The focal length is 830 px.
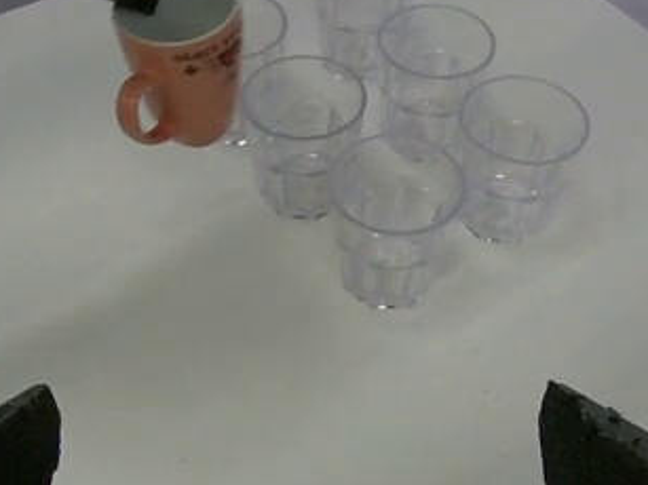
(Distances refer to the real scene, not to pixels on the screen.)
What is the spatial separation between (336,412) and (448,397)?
70 mm

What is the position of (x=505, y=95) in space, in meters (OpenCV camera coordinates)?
(0.122, -0.098, 0.566)

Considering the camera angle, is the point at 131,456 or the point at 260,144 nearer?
the point at 131,456

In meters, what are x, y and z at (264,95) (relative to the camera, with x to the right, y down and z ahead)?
(-0.041, -0.101, 0.580)

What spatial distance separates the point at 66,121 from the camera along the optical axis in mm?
660

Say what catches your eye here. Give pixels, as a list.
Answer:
- glass tumblers (395, 100)

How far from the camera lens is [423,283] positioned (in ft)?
1.751

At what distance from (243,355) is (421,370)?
113 millimetres

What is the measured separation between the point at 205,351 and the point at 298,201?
0.426 ft

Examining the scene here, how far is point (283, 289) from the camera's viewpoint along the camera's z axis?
1.827ft

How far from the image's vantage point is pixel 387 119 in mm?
620

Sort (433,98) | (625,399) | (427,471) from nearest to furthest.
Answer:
(427,471) → (625,399) → (433,98)

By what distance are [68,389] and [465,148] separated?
0.293m

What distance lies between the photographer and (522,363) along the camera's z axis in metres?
0.522

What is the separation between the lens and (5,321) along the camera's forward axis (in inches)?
21.17

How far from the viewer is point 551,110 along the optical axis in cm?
56.0

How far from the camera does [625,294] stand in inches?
21.94
